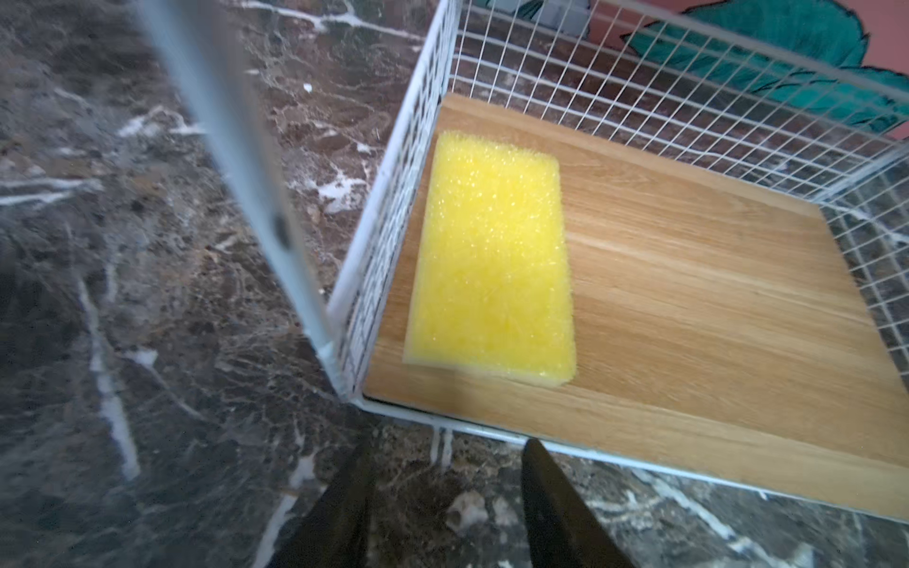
**To pick up the yellow sponge at x=491, y=256, how wide is it across? Use cm. A rough figure will do. Spell it out.**
Seven centimetres

**Tell me the distance between the bottom board at x=689, y=295 and the yellow sponge at x=491, y=256. Use cm. A rough figure will do. Spell it out.**
Twelve centimetres

**From where this photo was taken, how far away is the bottom board at x=689, y=295? Use cm. A rough figure will do. Spell it out.**
Eighteen centimetres

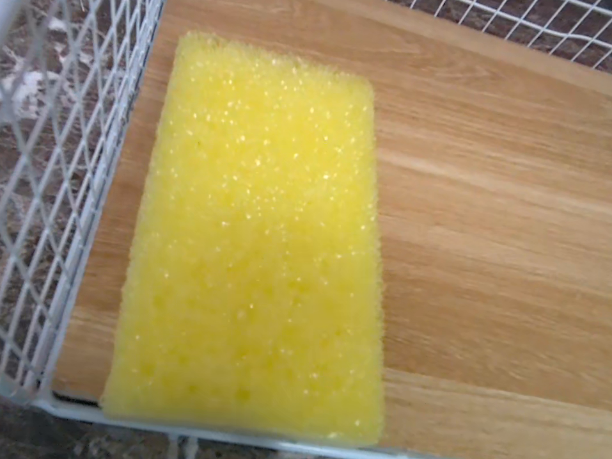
**To pick up the whole yellow sponge at x=249, y=234, how wide is it across? Use cm. A rough figure will do. Spell it out.**
Seven centimetres

**From where this photo was taken, how far away is the whole yellow sponge at x=249, y=234? Use cm. A rough figure will do. Spell it out.**
Twelve centimetres

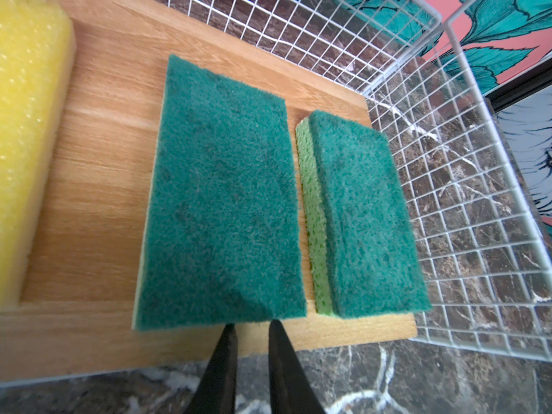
**From where this photo was taken, how far away is the outer green sponge at x=364, y=222? Use cm. A rough figure will do. Spell it out.**
Fourteen centimetres

